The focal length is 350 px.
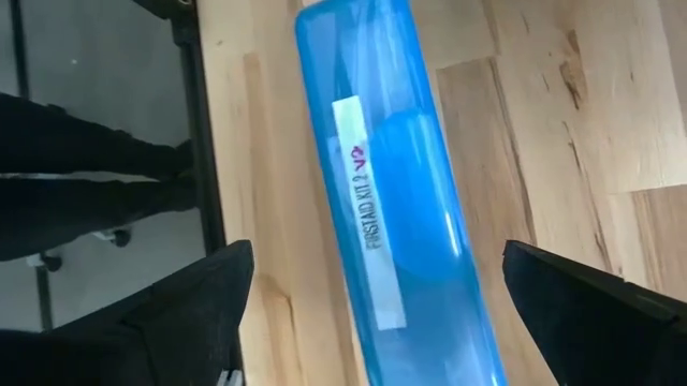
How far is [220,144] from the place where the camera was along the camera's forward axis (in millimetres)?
287

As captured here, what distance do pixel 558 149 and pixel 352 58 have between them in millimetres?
167

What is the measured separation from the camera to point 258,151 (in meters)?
0.277

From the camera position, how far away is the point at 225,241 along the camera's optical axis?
0.931 ft

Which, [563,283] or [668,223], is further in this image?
[668,223]

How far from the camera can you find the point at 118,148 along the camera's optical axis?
0.924 m

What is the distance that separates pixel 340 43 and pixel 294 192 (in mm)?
165

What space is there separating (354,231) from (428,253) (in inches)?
0.93

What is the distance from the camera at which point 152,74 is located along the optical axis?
1278 mm

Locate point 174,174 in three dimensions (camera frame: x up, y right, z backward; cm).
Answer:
(6.7, -59.0, -116.2)

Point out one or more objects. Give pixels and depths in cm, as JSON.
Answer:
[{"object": "box label", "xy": [370, 226], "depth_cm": 10.9}]

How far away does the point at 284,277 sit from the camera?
26.9 centimetres

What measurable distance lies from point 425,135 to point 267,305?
213mm

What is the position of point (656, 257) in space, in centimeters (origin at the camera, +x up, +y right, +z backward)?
(-3.7, 17.9, -20.2)

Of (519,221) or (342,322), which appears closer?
(519,221)

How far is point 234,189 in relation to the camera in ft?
0.927

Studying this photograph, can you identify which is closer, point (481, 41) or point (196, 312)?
point (196, 312)

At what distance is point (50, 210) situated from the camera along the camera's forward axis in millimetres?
737
